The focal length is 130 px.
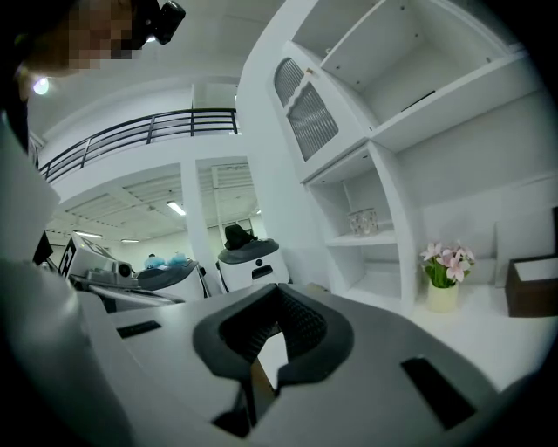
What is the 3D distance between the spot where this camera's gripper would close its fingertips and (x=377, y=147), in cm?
37.5

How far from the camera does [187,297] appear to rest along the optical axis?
67.0 centimetres

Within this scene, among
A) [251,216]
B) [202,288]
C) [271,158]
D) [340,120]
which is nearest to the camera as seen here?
[340,120]

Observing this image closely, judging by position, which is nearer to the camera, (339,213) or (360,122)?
(360,122)

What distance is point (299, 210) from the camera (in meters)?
0.994

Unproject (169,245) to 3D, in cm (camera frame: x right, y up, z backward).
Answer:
(-399.0, -91.0, -386.0)

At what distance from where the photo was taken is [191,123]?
1.811 m

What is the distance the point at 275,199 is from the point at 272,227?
36.6cm

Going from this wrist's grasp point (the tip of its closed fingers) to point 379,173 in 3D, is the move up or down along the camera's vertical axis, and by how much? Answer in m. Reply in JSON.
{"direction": "up", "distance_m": 0.166}

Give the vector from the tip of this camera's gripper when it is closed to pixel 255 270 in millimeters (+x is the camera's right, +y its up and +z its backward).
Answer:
(-173, -309, -806)

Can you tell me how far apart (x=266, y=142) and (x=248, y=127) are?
73.1 cm

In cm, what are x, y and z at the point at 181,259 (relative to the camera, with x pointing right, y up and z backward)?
(-73.4, -29.2, -82.2)

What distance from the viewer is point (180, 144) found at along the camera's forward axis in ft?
4.879

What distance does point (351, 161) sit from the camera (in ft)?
1.116

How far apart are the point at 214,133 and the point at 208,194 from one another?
1536 millimetres

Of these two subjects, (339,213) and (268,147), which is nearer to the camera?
(339,213)

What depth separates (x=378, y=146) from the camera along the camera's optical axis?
0.274m

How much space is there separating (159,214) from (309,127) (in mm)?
4412

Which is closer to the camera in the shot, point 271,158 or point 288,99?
point 288,99

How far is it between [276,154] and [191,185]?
1218 mm

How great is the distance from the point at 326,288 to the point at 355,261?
1.339 feet

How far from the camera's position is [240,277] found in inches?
34.80

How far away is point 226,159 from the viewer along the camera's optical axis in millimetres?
1818

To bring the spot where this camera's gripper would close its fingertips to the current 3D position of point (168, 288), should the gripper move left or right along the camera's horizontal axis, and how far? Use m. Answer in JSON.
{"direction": "left", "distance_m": 0.656}

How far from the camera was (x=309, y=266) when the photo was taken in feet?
3.366

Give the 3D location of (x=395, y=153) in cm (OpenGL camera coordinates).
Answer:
(41.5, 24.3, -35.5)

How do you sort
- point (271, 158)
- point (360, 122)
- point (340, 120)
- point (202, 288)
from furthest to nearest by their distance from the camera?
1. point (271, 158)
2. point (202, 288)
3. point (340, 120)
4. point (360, 122)
